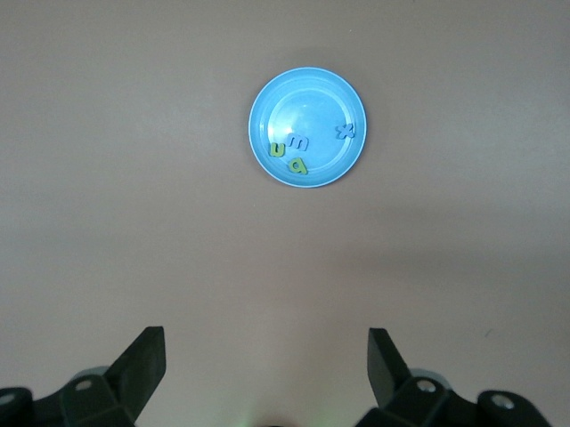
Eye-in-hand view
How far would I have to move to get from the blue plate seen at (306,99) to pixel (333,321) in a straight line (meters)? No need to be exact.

0.41 meters.

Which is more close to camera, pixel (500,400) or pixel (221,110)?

Pixel (500,400).

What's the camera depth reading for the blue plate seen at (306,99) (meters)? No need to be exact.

0.59 meters.

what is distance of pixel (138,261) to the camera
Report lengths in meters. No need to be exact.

0.67 meters.

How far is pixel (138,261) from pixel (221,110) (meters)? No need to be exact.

0.33 meters.

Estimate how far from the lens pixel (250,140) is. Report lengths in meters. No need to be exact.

0.59 meters.

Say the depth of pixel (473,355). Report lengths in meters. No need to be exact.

0.65 meters.

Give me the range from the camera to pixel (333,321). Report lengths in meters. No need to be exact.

0.66 meters.

